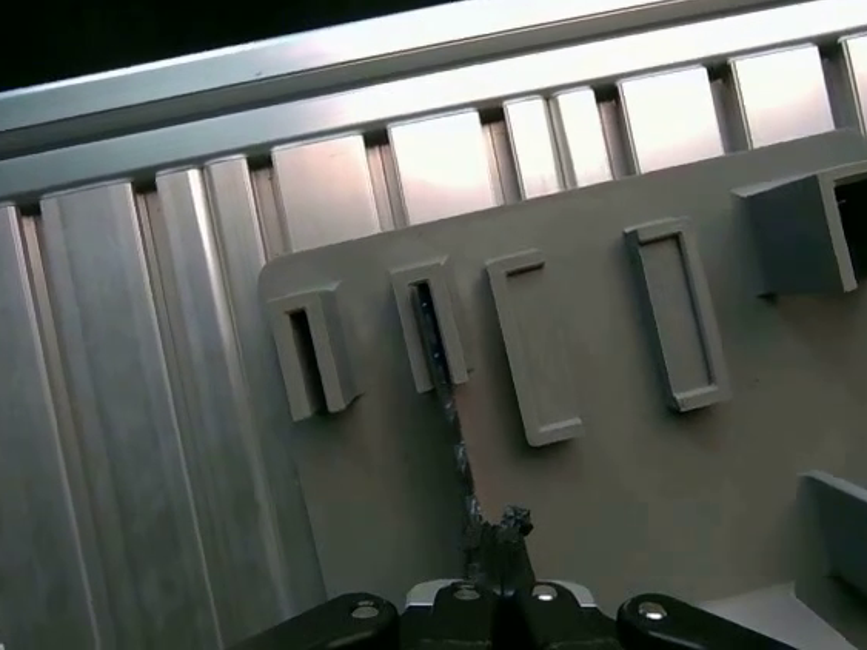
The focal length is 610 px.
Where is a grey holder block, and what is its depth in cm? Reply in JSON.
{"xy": [689, 353], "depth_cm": 18.9}
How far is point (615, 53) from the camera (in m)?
0.206
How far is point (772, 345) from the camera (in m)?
0.199
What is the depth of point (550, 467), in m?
0.198
